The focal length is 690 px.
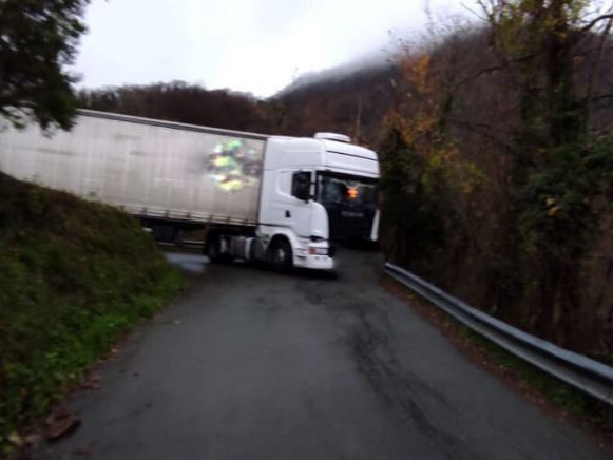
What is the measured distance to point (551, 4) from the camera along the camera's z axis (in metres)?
10.7

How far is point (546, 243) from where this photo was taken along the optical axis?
896 centimetres

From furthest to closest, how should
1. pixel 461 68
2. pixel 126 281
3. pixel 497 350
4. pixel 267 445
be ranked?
pixel 461 68 → pixel 126 281 → pixel 497 350 → pixel 267 445

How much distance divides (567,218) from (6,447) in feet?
21.6

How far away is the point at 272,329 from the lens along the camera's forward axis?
10.4 m

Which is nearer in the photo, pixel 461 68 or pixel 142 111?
pixel 461 68

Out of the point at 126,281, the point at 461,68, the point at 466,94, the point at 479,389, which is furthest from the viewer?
the point at 461,68

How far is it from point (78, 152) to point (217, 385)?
1454 centimetres

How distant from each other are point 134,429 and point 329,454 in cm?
166

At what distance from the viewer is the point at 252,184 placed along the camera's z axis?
20.5 metres

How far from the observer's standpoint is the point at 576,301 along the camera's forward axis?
8.31 m

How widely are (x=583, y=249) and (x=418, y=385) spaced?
272cm

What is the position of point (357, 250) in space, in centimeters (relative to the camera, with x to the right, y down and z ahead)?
(175, 71, 2403)

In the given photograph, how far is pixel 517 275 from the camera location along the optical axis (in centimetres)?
1047

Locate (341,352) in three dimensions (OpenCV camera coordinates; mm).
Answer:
(443, 1567, 8835)

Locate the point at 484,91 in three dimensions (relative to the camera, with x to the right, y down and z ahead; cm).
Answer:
(382, -297, 1489)

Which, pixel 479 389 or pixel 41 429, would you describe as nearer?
pixel 41 429

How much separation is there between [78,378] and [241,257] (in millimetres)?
13967

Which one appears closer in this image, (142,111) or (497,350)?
(497,350)

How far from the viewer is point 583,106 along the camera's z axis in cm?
1031

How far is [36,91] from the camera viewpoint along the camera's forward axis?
924 cm

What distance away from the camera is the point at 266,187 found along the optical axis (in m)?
20.2

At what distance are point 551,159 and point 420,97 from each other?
1760cm
